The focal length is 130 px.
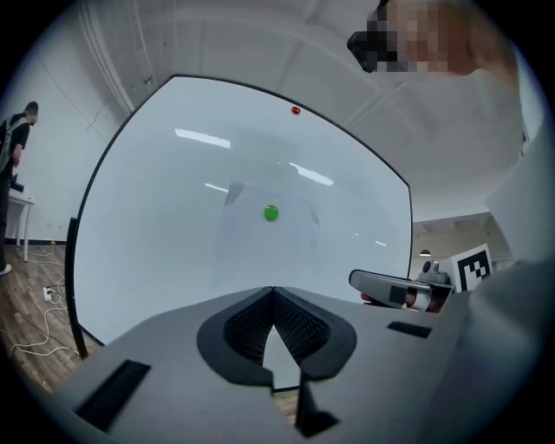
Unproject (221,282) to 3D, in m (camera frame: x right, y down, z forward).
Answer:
(-0.105, 0.114, 0.226)

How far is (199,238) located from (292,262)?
195 mm

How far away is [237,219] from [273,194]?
93 millimetres

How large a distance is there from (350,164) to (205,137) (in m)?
0.415

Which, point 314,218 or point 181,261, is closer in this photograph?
point 181,261

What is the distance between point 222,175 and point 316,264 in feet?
0.939

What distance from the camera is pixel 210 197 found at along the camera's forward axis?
23.7 centimetres

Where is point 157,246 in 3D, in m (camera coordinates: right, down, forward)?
(-0.228, 0.047, 0.196)

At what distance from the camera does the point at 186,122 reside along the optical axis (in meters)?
0.233

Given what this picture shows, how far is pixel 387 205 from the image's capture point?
0.407 m

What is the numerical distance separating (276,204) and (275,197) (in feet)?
0.051

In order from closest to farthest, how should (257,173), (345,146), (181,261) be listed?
(181,261) → (257,173) → (345,146)

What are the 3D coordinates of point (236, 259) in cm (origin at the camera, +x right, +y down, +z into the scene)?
(-7.8, 7.2, 23.9)

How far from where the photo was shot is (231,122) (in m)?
0.266

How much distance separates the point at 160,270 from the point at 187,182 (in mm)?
180

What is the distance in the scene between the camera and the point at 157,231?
0.199m

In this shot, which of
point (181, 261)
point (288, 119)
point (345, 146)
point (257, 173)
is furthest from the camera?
point (345, 146)

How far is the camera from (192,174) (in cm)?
23.1

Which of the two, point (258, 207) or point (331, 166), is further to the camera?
point (331, 166)

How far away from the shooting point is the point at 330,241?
0.308 meters

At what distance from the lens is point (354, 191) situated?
35.3 cm

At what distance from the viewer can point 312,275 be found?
284 mm

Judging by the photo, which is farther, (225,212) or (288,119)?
(288,119)
